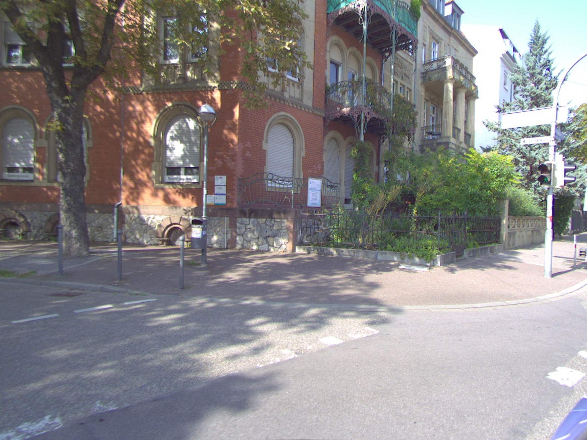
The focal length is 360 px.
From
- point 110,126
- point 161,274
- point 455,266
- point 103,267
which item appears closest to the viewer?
point 161,274

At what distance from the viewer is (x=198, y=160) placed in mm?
12438

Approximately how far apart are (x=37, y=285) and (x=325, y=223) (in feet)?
26.2

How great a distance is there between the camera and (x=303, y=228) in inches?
452

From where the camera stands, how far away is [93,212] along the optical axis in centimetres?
1326

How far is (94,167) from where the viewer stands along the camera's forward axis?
13265 mm

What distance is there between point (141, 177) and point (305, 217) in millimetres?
5932

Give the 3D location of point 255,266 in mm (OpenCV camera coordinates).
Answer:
(-912, 1076, 8869)

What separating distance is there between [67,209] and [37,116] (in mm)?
6197

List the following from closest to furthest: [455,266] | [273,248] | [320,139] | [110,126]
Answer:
1. [455,266]
2. [273,248]
3. [110,126]
4. [320,139]

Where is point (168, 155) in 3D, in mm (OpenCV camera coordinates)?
(-4364, -2159, 12796)

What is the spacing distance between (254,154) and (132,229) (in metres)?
4.93

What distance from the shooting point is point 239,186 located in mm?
11959

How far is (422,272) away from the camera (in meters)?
8.76

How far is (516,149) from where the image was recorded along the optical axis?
21154 millimetres

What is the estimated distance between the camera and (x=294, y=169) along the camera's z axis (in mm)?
14073

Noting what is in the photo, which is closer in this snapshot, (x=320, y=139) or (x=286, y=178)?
(x=286, y=178)

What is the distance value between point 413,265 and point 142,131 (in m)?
9.86

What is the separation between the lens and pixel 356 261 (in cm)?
974

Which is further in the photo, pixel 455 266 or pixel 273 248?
pixel 273 248

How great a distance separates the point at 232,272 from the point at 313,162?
758 cm

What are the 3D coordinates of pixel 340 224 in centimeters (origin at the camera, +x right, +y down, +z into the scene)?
(147, 14, 1129)

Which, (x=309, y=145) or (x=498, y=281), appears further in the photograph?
(x=309, y=145)
